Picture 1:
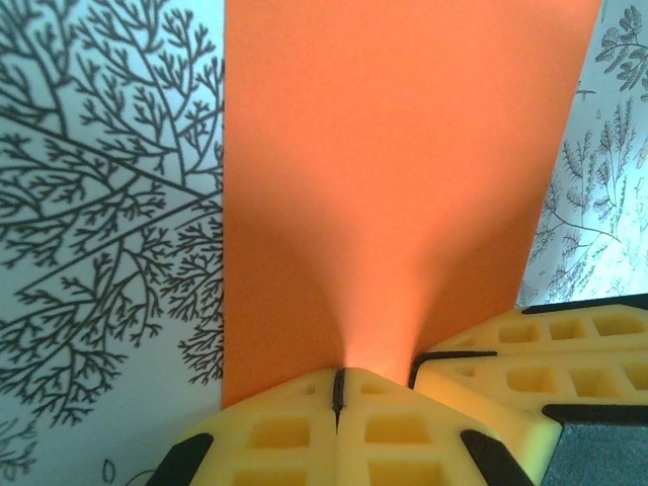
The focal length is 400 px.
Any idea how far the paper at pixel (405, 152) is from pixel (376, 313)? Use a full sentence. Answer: Going straight from the paper at pixel (405, 152) to pixel (376, 313) covers 0.038 m.
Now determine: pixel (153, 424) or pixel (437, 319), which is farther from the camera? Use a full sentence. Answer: Comparing how far pixel (153, 424) and pixel (437, 319) are from the camera, the farther is pixel (437, 319).
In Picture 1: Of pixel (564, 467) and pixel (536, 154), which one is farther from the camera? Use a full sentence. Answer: For pixel (536, 154) versus pixel (564, 467), the deeper object is pixel (536, 154).
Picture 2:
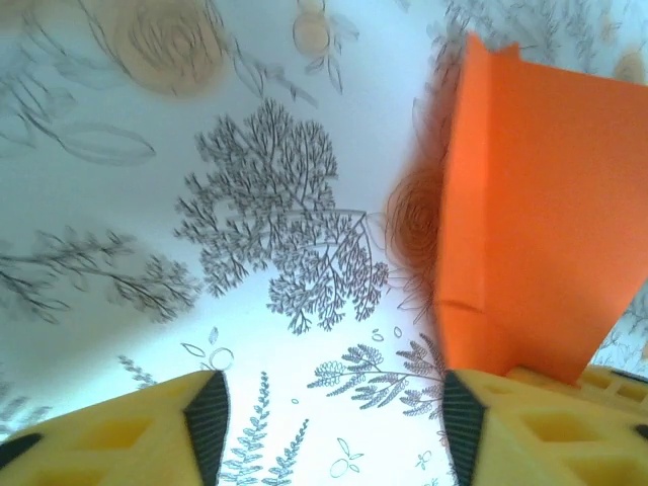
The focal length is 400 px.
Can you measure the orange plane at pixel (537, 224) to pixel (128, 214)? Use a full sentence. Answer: Measured point to point, the orange plane at pixel (537, 224) and pixel (128, 214) are 0.135 m apart.
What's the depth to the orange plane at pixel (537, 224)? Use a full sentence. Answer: The camera sees the orange plane at pixel (537, 224) at a depth of 0.144 m.
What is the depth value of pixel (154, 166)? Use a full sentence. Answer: Along the camera's viewing axis, pixel (154, 166) is 0.102 m out.
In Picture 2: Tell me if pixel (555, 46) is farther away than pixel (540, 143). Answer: yes
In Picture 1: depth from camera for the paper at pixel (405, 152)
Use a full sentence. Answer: The depth at the paper at pixel (405, 152) is 0.084 m.
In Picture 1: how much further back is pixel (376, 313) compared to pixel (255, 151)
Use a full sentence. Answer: Measured from the camera, pixel (376, 313) sits behind pixel (255, 151) by 0.031 m.
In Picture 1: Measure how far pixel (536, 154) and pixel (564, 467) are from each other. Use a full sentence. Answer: The Euclidean distance from pixel (536, 154) to pixel (564, 467) measures 0.083 m.
